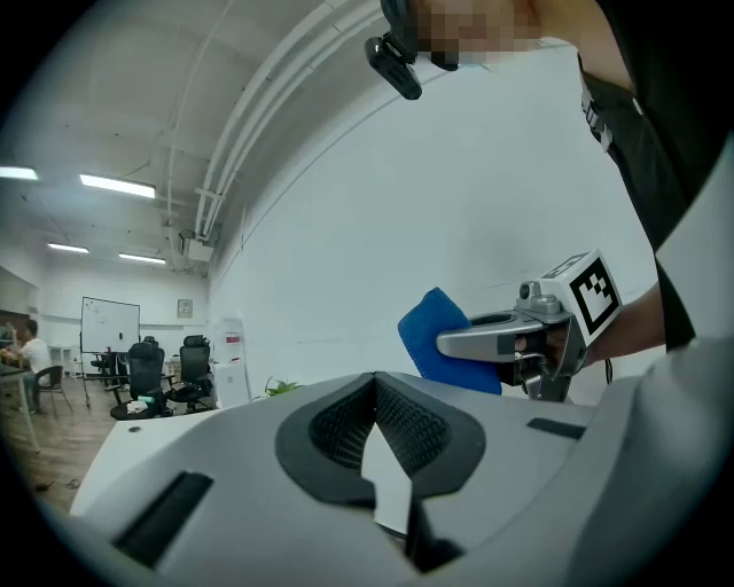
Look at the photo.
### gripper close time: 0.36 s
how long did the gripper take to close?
0.36 s

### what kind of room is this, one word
Office

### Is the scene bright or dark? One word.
Bright

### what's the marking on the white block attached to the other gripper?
Black and white square fiducial marker

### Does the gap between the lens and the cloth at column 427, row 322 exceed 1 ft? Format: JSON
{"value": false}

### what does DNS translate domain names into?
IP addresses

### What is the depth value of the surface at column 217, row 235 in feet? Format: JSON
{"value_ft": 9.1}

